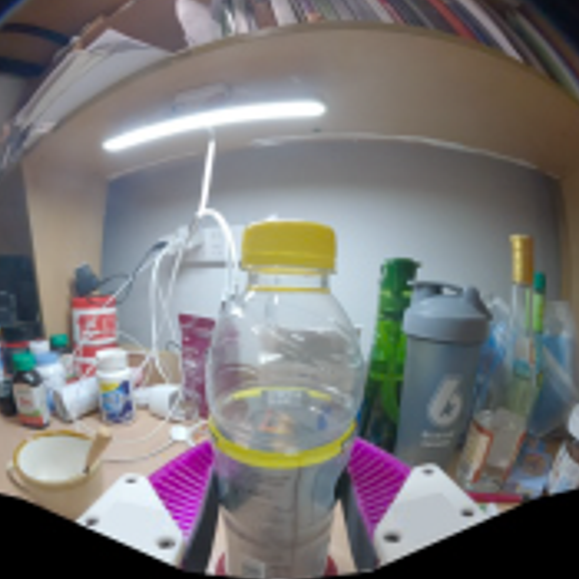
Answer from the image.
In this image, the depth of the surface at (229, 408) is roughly 84 mm.
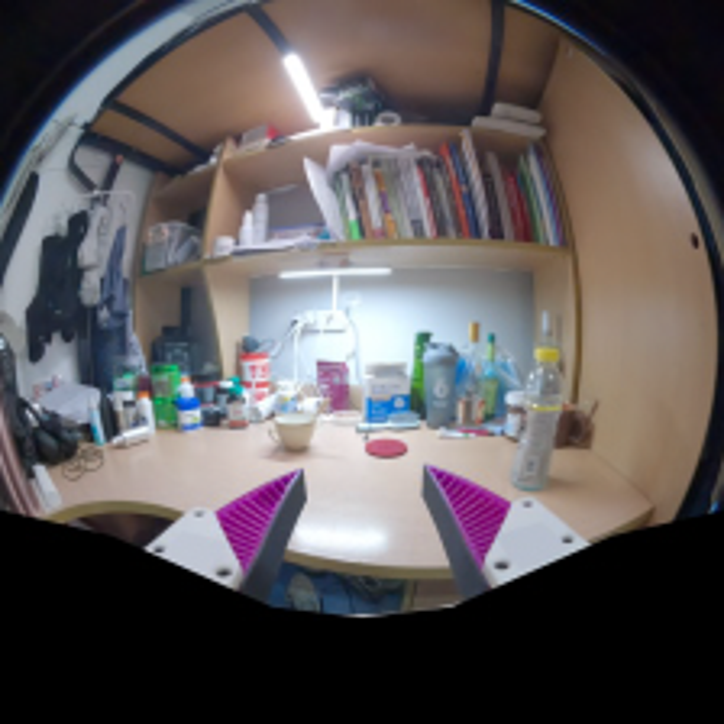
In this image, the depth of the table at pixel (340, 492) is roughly 423 mm.
